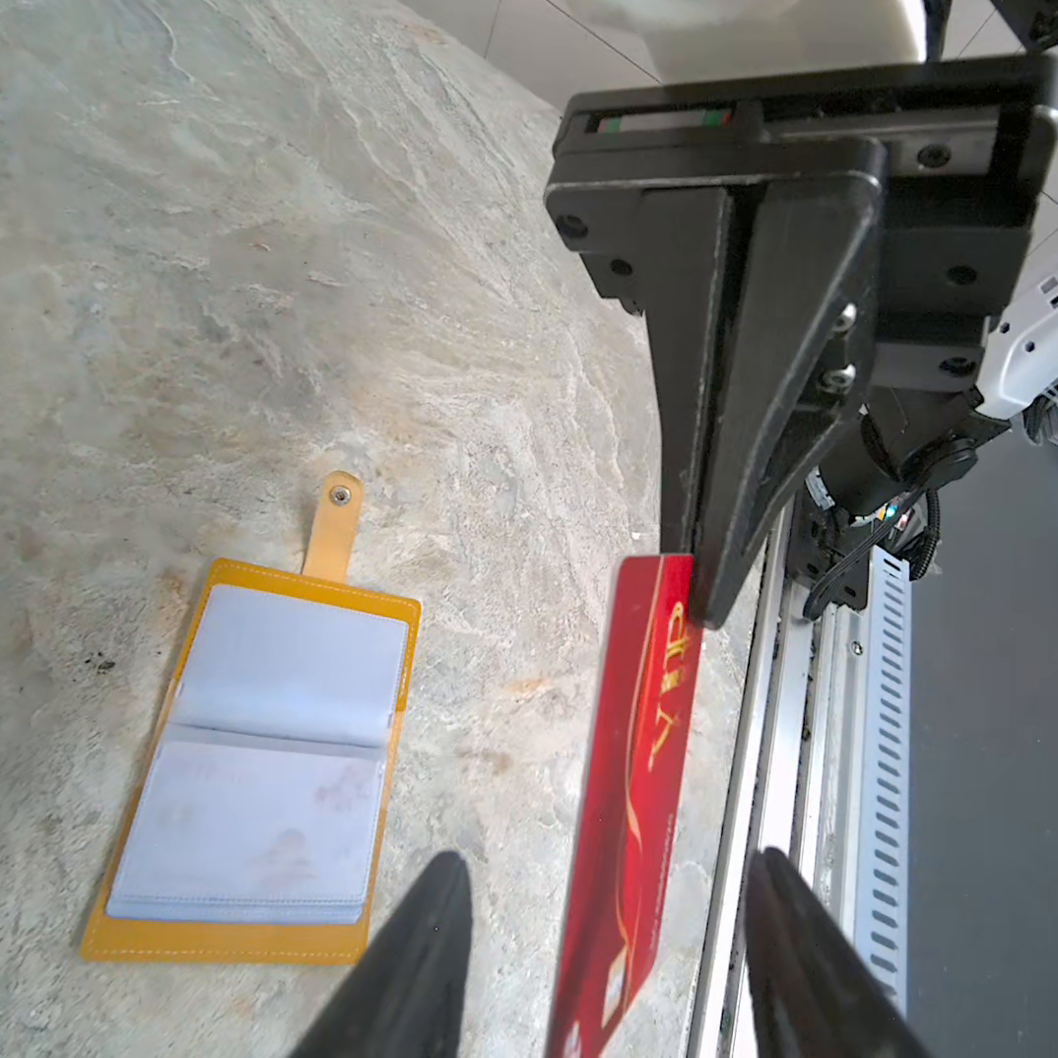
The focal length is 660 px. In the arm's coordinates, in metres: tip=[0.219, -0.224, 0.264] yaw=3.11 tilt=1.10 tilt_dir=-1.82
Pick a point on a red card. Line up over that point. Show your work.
Red card: at (628, 776)
Going straight down, the gripper lands at: (565, 897)
Gap right in the image ≈ 0.006 m
Gap up in the image ≈ 0.015 m
Image right, in the arm's axes = (cos(yaw), sin(yaw)) = (cos(3.11), sin(3.11)) = (-1.000, 0.032)
Image up, in the arm's axes = (-sin(yaw), cos(yaw)) = (-0.032, -1.000)
Move = gap right · image right + gap up · image up = 0.006 · (-1.000, 0.032) + 0.015 · (-0.032, -1.000) = (-0.006, -0.015) m
New position = tip + move = (0.219, -0.224) + (-0.006, -0.015) = (0.213, -0.239) m
Distance to move = √((-0.006)² + (-0.015)²) = 0.016 m
Lined up already (within 0.02 m)? 0.016 < 0.02, so yes
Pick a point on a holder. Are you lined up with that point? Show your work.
Holder: at (267, 756)
Going straight down, the gripper lands at: (565, 897)
Gap right in the image ≈ -0.058 m
Gap up in the image ≈ 0.070 m
Image right, in the arm's axes = (cos(yaw), sin(yaw)) = (cos(3.11), sin(3.11)) = (-1.000, 0.032)
Image up, in the arm's axes = (-sin(yaw), cos(yaw)) = (-0.032, -1.000)
Move = gap right · image right + gap up · image up = -0.058 · (-1.000, 0.032) + 0.070 · (-0.032, -1.000) = (0.056, -0.072) m
New position = tip + move = (0.219, -0.224) + (0.056, -0.072) = (0.275, -0.296) m
Distance to move = √(0.056² + (-0.072)²) = 0.091 m
Lined up (within 0.02 m)? 0.091 ≥ 0.02, so no
